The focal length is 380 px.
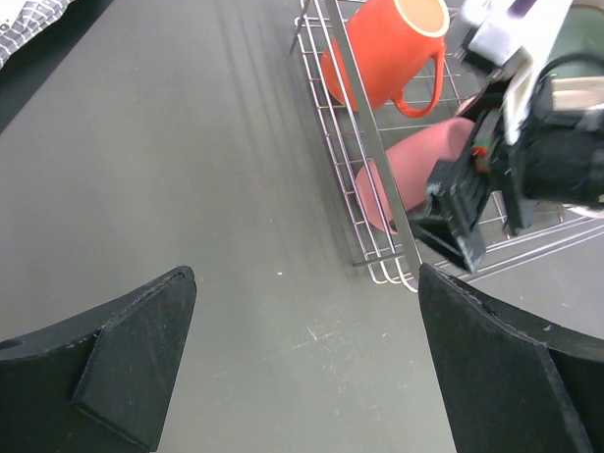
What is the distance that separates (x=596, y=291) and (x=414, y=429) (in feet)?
1.138

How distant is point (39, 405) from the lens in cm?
6.5

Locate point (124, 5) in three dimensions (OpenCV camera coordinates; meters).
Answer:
(-0.162, -0.201, 0.344)

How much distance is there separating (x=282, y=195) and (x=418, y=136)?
132mm

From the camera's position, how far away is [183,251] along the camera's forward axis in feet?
1.026

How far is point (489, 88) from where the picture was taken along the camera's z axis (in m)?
0.274

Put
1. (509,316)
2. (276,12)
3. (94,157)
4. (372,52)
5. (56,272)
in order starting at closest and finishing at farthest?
(509,316) < (56,272) < (94,157) < (372,52) < (276,12)

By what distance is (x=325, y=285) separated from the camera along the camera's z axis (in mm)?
356

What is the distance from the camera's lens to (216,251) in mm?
324

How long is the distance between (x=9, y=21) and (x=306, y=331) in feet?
1.088

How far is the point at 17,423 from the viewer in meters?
0.062

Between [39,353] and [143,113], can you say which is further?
[143,113]

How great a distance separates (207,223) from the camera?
1.070 feet

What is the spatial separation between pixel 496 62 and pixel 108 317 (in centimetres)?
19.6

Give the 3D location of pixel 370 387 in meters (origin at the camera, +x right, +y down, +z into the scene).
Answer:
(0.063, 0.147, 0.349)

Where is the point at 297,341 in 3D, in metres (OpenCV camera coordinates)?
(-0.004, 0.100, 0.332)

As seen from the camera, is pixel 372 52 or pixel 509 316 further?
pixel 372 52

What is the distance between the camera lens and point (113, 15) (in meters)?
0.338

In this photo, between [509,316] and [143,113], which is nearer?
[509,316]

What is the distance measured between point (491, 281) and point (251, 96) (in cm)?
33.5

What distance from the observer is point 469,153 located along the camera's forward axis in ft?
0.699

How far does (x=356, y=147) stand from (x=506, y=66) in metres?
0.227

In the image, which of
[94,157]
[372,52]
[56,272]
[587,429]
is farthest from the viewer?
[372,52]
